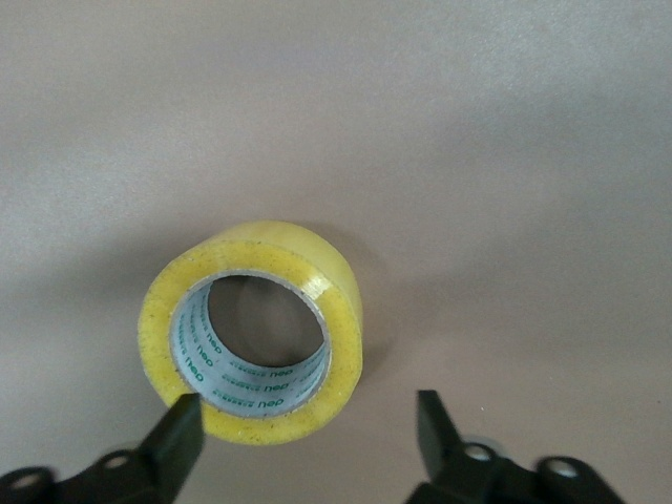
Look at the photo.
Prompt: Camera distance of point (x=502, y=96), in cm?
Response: Roughly 21 cm

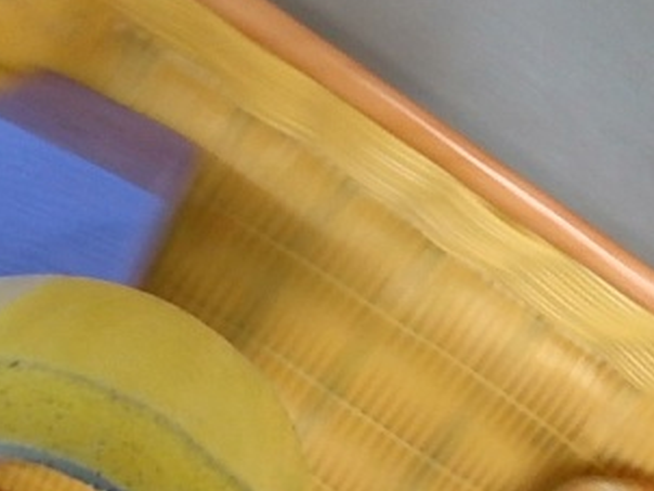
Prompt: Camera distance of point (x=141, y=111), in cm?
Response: Roughly 29 cm

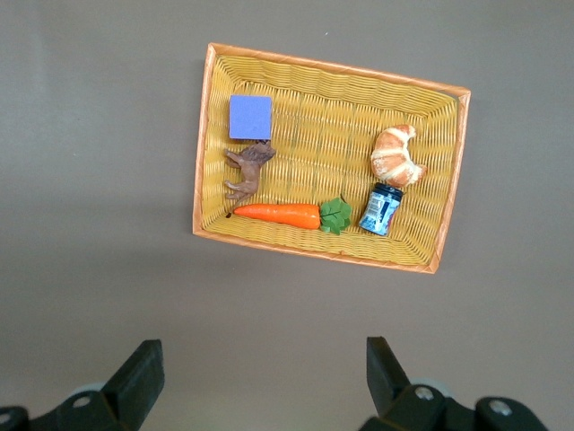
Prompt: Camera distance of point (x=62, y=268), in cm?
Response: Roughly 60 cm

